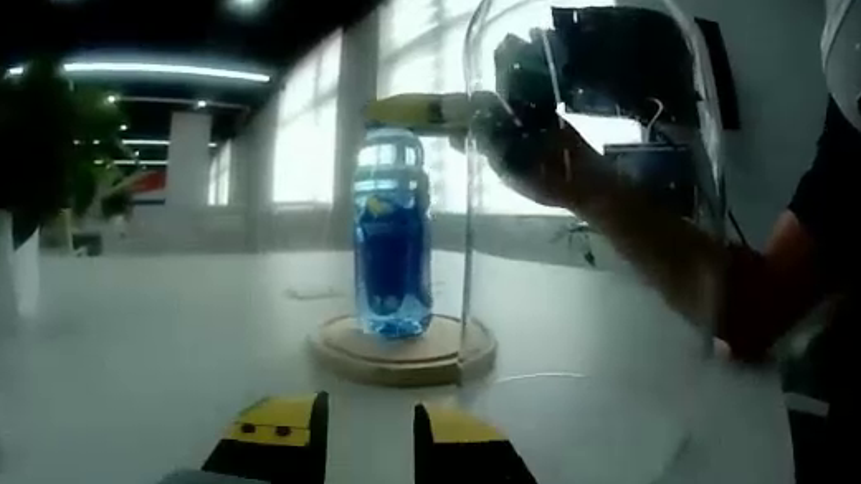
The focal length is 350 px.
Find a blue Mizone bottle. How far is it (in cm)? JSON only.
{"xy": [394, 237], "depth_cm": 29.0}
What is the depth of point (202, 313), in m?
0.408
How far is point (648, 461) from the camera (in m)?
0.120
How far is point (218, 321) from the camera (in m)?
0.383
